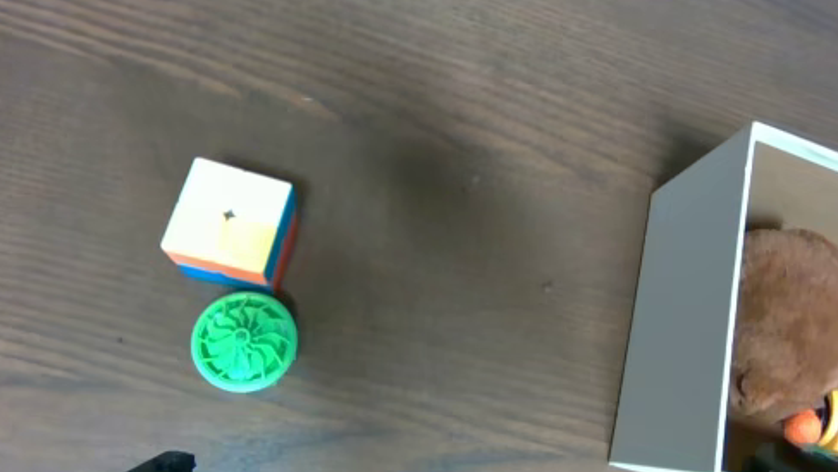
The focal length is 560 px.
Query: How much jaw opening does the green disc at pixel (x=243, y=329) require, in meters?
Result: 0.051m
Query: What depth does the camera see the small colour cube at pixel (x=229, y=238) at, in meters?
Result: 0.270m
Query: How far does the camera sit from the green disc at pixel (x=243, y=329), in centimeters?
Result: 28.4cm
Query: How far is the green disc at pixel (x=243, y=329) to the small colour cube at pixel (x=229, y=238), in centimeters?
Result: 4.7cm
